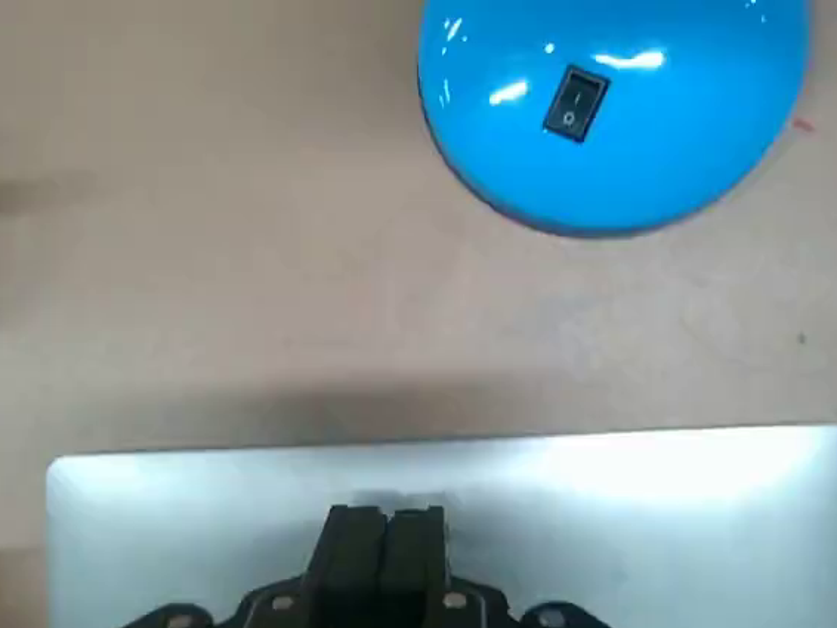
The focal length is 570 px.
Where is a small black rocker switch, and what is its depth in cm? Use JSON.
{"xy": [571, 104], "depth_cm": 18.4}
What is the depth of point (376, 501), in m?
0.22
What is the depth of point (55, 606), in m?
0.23
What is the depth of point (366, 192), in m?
0.23
